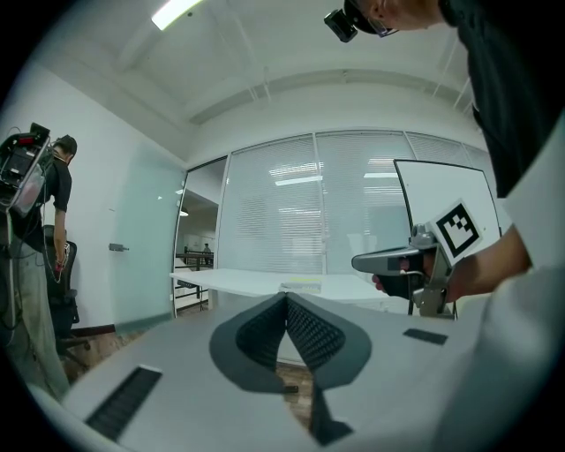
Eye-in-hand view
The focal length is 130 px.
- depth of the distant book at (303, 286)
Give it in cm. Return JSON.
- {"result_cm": 57}
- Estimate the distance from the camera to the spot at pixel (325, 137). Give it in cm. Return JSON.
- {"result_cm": 121}
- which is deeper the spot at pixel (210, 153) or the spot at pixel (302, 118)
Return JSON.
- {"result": "spot at pixel (210, 153)"}
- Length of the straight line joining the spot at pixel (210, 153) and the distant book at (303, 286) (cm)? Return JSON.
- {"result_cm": 203}
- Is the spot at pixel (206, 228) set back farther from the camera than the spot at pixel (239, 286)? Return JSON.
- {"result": true}
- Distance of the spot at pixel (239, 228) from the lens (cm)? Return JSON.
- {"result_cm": 129}
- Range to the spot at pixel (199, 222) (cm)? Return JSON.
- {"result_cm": 280}
